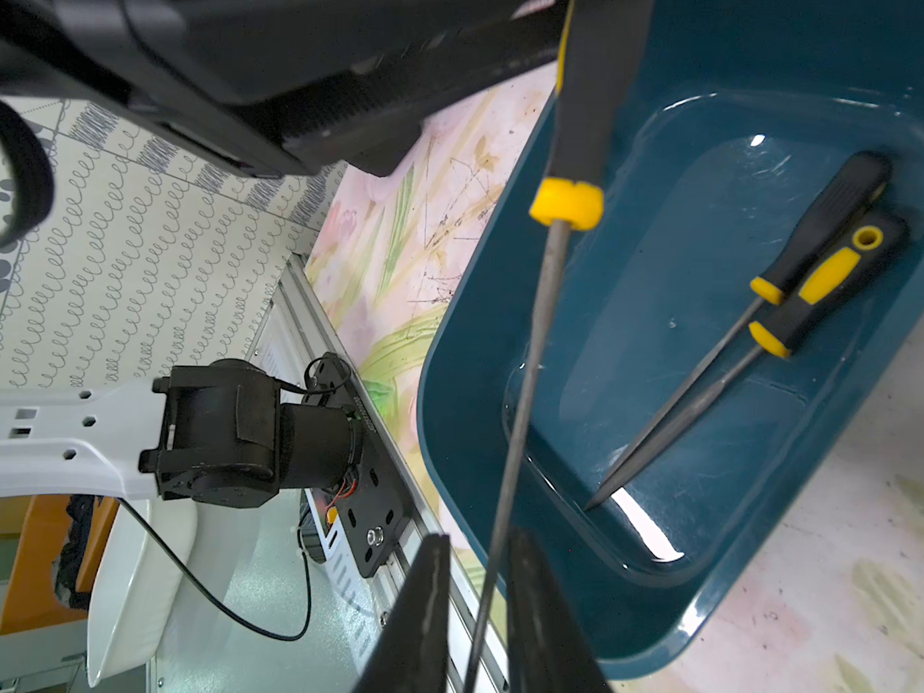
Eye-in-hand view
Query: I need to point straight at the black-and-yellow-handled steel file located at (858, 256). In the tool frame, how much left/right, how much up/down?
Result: It's 0.140 m right and 0.028 m up in the gripper's frame.
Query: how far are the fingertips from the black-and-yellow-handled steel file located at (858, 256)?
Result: Something like 0.170 m.
